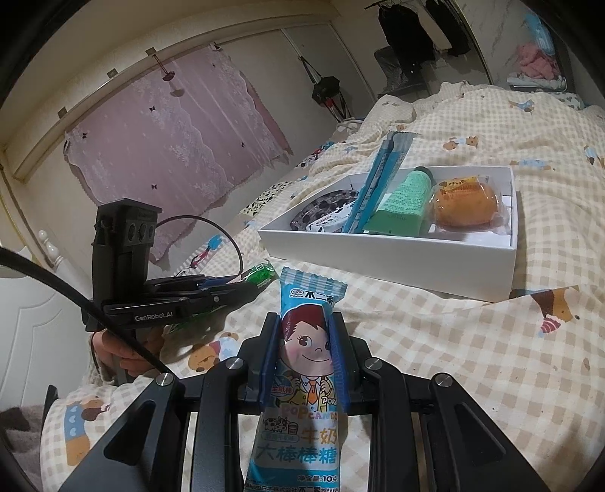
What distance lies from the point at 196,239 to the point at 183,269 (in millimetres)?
519

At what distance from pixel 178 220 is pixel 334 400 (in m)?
1.597

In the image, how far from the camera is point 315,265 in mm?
226

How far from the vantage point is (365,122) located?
854mm

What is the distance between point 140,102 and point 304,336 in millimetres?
1796

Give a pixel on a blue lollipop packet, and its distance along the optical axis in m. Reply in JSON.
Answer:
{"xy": [304, 371], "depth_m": 0.099}

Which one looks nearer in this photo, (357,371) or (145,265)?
(357,371)

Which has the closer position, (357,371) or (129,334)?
(357,371)

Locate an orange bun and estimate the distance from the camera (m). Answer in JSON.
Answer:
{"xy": [463, 204], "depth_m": 0.168}

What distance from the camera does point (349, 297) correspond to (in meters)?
0.172

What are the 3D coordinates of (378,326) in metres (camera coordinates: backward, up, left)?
(-0.143, -0.044, -0.048)

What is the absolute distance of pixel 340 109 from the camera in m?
1.988

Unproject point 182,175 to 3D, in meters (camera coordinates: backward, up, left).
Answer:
(-1.347, 0.561, 0.819)

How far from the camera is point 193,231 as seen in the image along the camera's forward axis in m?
1.475

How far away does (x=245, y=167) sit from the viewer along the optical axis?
1.608 m

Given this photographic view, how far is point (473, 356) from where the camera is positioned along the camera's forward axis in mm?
89

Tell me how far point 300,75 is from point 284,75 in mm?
193

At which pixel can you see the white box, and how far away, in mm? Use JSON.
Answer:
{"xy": [393, 261], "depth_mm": 154}

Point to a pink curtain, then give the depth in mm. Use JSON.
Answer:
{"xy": [182, 125], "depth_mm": 1249}

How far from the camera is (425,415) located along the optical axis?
0.062m
